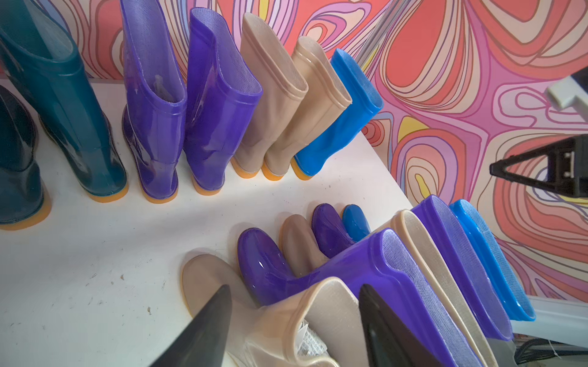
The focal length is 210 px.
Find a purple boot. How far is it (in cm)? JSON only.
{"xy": [225, 90], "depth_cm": 23.2}
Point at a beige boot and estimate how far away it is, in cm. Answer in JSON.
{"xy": [264, 54], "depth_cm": 30.0}
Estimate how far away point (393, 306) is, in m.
0.214
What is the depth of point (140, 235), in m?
0.351
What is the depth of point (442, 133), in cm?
66.8
